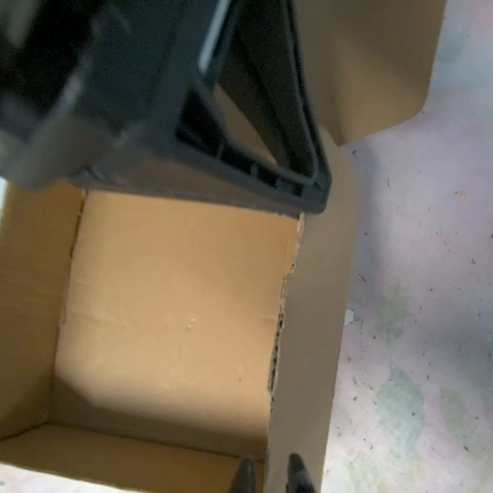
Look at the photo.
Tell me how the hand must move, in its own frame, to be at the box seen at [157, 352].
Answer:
6.7 cm left, 3.6 cm down and 10.3 cm forward
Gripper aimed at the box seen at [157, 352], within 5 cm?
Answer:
no
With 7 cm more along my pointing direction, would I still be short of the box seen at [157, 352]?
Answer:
yes
